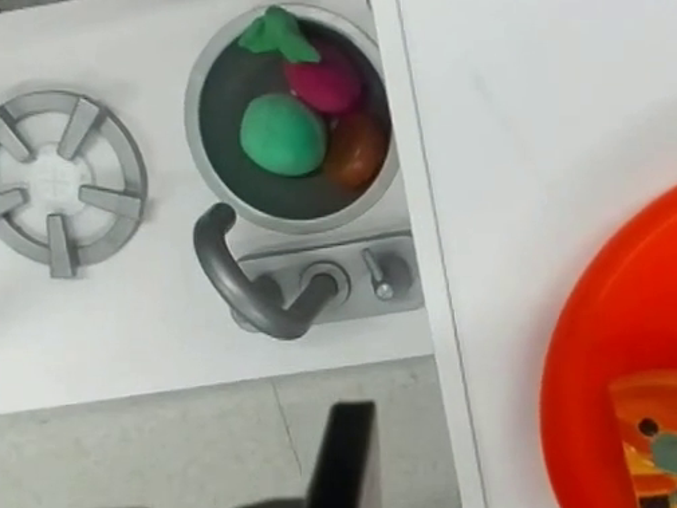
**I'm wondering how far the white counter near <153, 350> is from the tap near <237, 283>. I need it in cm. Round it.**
24 centimetres

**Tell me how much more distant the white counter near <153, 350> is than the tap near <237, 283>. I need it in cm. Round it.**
21 centimetres

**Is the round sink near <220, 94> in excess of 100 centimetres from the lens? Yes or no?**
no

